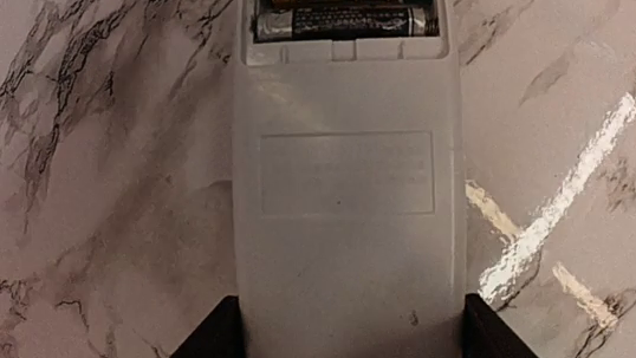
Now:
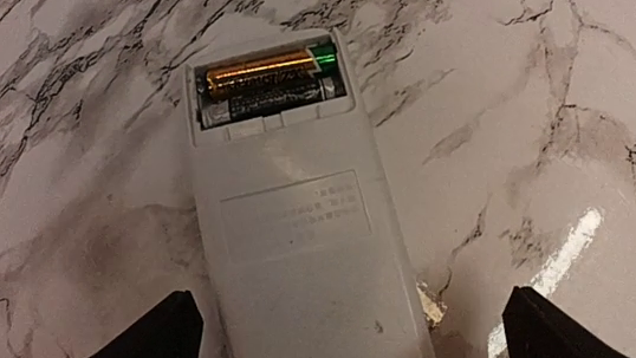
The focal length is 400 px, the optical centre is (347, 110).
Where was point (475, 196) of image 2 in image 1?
[574, 137]
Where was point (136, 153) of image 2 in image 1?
[189, 124]
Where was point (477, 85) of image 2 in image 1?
[568, 10]
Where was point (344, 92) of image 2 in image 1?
[436, 31]
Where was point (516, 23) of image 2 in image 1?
out of view
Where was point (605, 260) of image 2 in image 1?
out of view
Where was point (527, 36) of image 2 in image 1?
out of view
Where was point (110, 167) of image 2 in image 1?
[162, 145]
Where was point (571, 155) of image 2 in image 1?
out of view
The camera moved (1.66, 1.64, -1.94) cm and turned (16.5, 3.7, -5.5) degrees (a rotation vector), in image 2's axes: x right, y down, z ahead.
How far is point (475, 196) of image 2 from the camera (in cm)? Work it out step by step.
Same point in image 1: (574, 137)
Lens distortion: too large to triangulate
Depth by eye ≈ 12.1 cm
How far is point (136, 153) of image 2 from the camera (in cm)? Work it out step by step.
Same point in image 1: (189, 124)
Lens distortion: too large to triangulate
Depth by eye ≈ 12.5 cm
